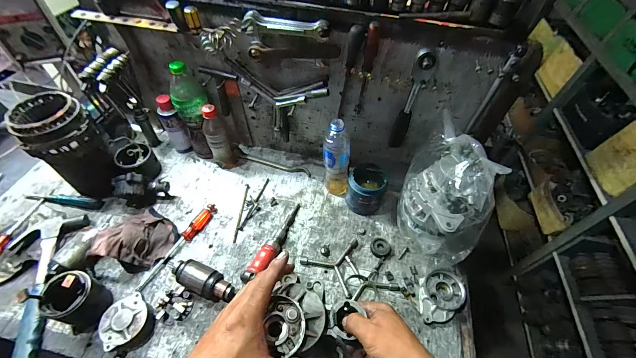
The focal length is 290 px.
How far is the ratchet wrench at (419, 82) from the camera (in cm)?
61.3
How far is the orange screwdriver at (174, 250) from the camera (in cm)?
64.5
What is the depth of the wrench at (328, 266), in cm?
63.7
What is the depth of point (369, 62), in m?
0.57
